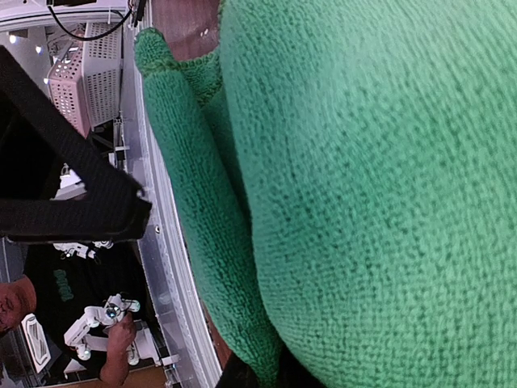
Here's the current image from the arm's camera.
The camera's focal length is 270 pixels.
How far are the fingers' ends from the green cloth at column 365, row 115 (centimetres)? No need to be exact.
9 cm.
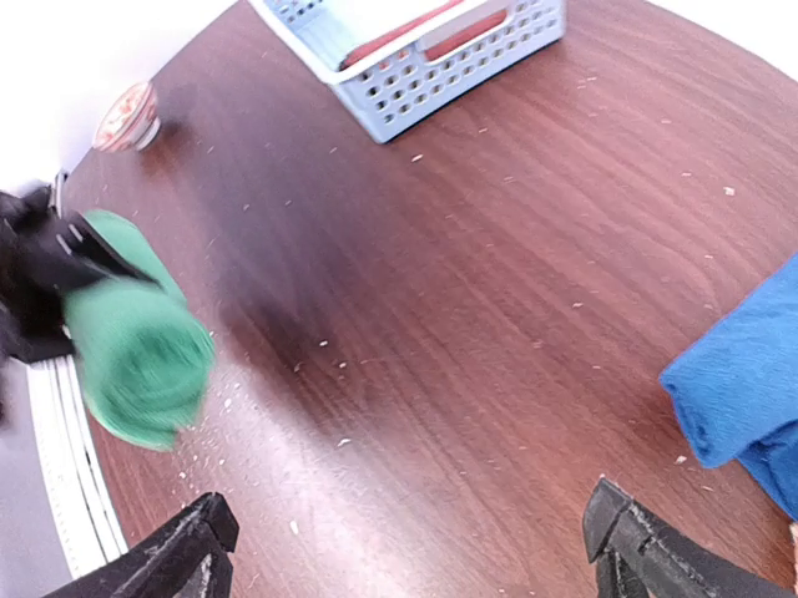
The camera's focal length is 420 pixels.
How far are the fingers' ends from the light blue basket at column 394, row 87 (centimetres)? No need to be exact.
27 cm.
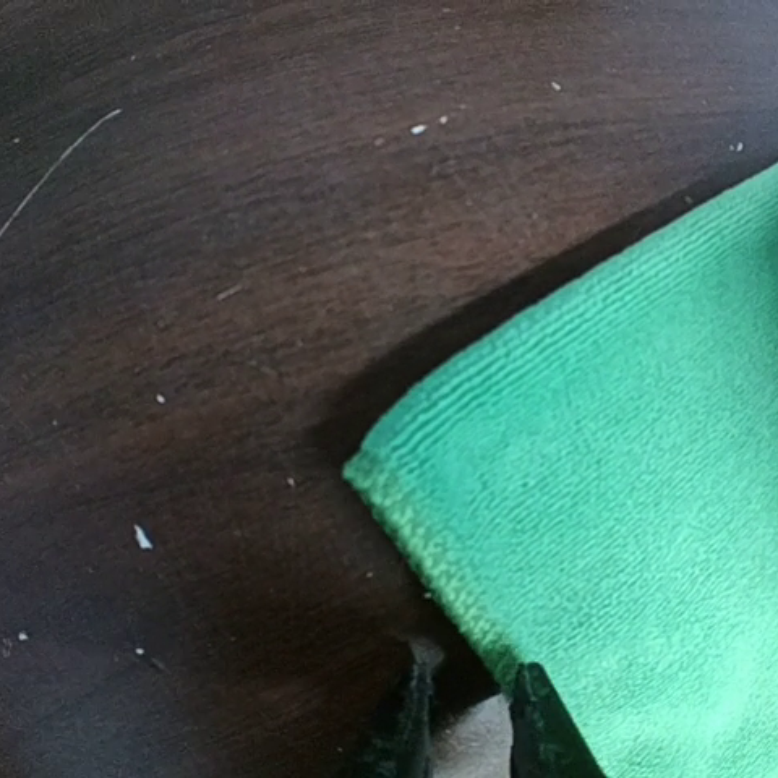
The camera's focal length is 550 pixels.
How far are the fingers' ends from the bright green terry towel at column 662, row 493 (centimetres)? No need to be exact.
5 cm.
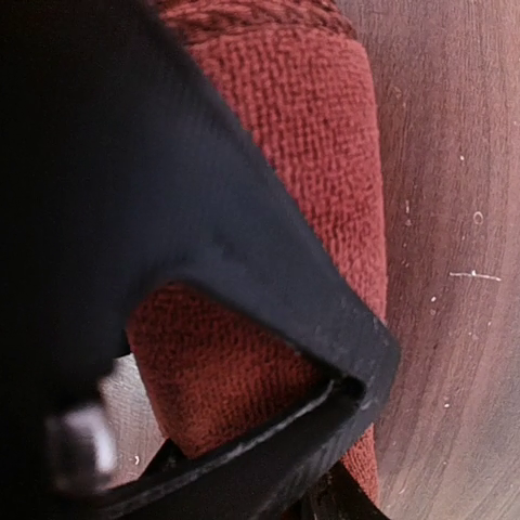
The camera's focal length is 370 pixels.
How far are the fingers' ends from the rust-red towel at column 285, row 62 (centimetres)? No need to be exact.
10 cm.
